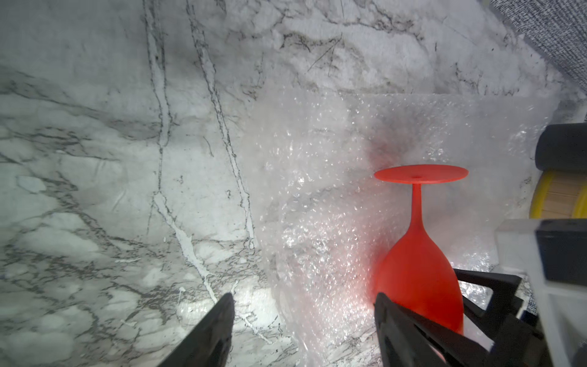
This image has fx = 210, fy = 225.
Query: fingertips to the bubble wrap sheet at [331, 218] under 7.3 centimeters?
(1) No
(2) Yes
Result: 1
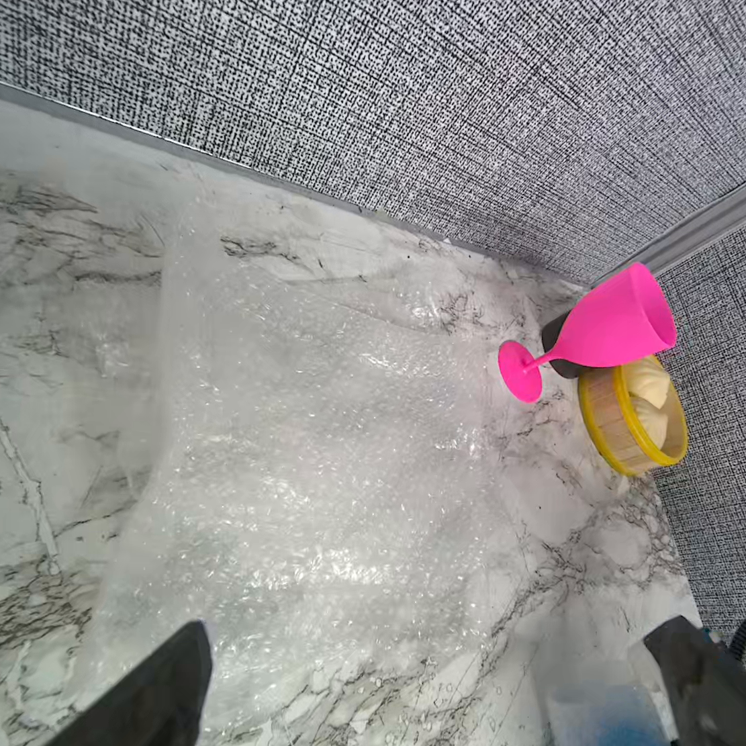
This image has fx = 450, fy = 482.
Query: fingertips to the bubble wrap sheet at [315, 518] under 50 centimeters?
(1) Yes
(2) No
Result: 1
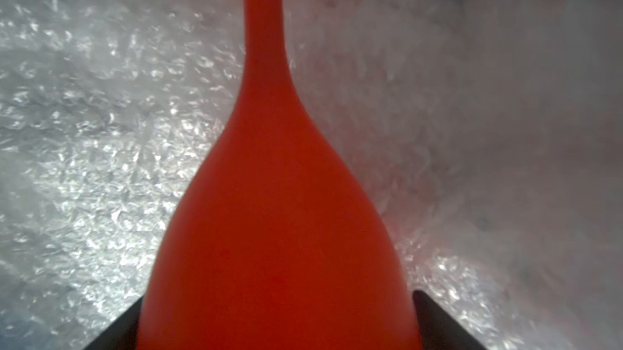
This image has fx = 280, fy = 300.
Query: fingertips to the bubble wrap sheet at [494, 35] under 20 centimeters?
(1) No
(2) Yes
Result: 2
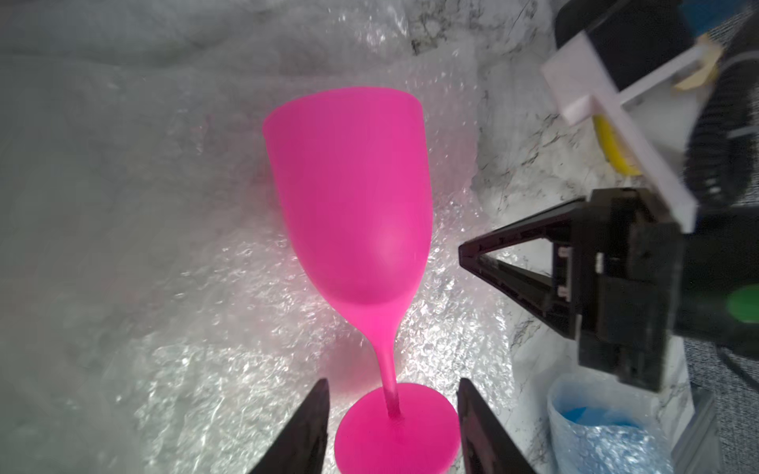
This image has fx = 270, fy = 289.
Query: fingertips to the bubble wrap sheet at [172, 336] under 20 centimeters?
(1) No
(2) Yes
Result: 2
